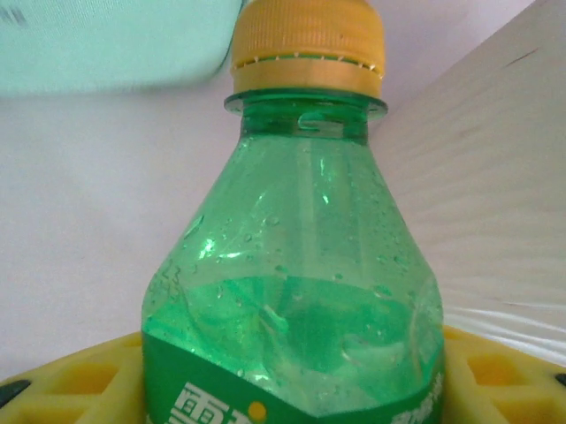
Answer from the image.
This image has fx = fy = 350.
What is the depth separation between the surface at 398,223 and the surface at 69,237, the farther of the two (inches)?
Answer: 6 inches
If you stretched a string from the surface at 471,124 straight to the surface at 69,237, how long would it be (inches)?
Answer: 9 inches
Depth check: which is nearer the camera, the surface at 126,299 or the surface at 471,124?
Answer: The surface at 471,124
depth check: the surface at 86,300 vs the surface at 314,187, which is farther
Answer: The surface at 86,300
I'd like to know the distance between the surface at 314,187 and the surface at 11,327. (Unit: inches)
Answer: 9 inches
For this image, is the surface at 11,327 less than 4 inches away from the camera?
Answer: No
